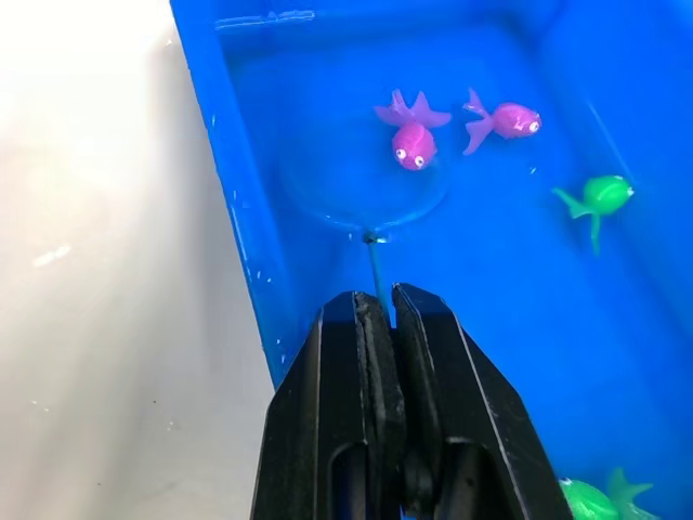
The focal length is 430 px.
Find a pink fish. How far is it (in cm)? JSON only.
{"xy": [511, 119], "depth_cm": 19.0}
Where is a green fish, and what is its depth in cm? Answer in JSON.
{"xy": [604, 194], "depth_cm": 18.4}
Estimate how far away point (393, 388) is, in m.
0.065
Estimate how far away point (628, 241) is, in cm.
19.1
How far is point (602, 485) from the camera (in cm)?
14.8
